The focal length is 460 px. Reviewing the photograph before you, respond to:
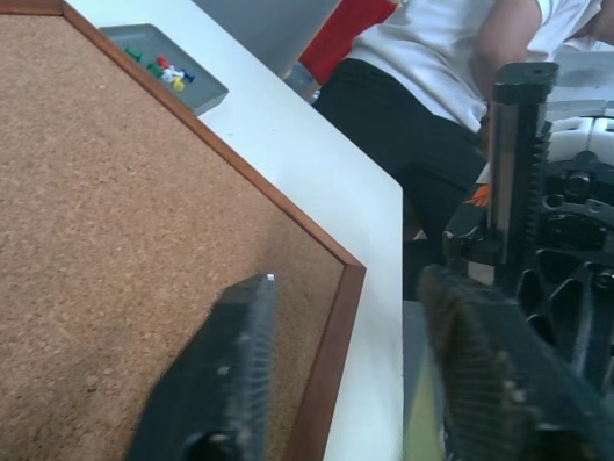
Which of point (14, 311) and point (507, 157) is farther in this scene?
point (14, 311)

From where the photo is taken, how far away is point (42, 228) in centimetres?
18.3

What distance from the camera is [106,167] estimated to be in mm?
235

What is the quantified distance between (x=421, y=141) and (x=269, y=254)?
0.69 metres

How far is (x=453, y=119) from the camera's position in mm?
918

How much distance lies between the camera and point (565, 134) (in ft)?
0.43

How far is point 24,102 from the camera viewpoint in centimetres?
22.8

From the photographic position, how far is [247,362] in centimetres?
6.9

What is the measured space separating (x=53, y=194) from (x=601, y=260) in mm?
205

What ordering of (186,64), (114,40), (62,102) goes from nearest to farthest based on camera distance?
(62,102)
(114,40)
(186,64)

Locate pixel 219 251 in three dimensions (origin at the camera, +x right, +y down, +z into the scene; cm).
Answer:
(-4.8, 1.2, 25.1)

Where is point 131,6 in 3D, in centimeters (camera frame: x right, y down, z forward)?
(-17.1, -21.9, 45.3)

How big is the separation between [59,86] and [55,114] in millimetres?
29

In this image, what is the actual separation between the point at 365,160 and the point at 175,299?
0.49 m

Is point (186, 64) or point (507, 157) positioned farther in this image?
point (186, 64)

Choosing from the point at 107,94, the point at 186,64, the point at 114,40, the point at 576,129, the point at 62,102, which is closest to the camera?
the point at 576,129

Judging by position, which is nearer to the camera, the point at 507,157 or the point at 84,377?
the point at 507,157

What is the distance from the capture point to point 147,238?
8.65 inches

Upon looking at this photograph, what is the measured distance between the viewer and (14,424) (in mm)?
129

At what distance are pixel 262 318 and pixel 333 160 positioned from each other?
0.46 metres

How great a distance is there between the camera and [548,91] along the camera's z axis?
0.338 feet

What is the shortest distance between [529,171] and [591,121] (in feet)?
0.13

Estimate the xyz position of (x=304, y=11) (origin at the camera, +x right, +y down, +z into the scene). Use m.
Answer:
(-0.005, -0.472, 0.998)
